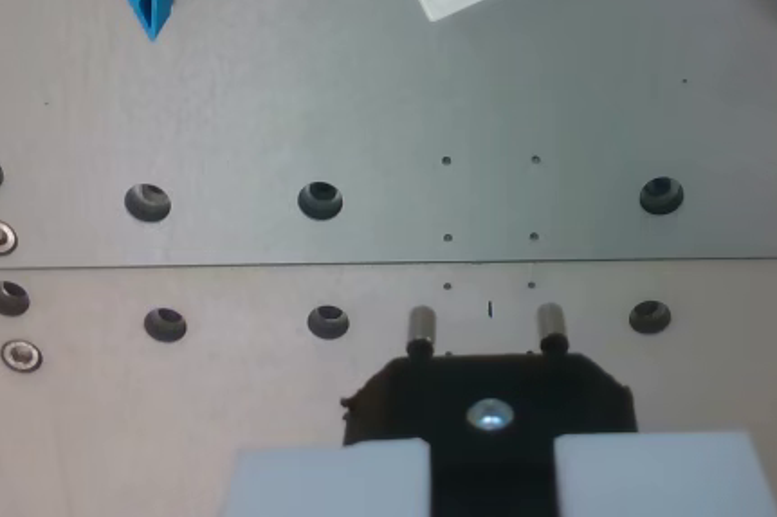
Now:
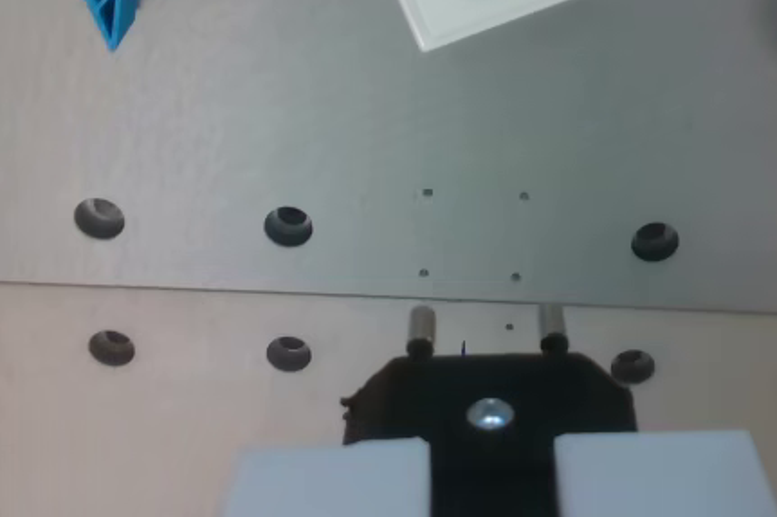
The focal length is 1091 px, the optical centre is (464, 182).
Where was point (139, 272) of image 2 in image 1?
[186, 252]
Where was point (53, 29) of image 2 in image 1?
[97, 28]
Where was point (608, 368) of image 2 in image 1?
[626, 320]
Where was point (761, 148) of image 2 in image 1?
[754, 100]
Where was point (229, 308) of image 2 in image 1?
[270, 281]
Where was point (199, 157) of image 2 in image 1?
[234, 139]
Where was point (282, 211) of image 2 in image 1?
[313, 187]
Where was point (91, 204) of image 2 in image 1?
[138, 190]
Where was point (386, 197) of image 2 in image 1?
[408, 167]
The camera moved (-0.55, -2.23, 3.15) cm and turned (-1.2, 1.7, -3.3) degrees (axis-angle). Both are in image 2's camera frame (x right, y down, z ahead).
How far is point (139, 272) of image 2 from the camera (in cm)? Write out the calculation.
Match in image 1: (186, 252)
Lens distortion: small
With the camera's turn undone = (186, 252) rotated by (1.2, -1.7, 3.3) degrees = (149, 212)
Shift in y = 212 - 272 = -60 px
Pixels from centre = 212 - 182 = 30 px
Depth = (focal length × move down - pixels from centre × move ahead) / shift = (1091 × (-2.23) - 30 × 3.15) / (-60) = (-2432.93 - 94.5) / (-60) = -2527.43 / (-60) = 42.1 cm
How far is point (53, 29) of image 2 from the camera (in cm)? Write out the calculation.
Match in image 1: (97, 28)
Lens distortion: small
With the camera's turn undone = (97, 28) rotated by (1.2, -1.7, 3.3) degrees = (70, -19)
Shift in y = -19 - 29 = -48 px
Pixels from centre = -19 - 182 = -201 px
Depth = (focal length × move down - pixels from centre × move ahead) / shift = (1091 × (-2.23) - (-201) × 3.15) / (-48) = (-2432.93 - (-633.15)) / (-48) = -1799.78 / (-48) = 37.5 cm
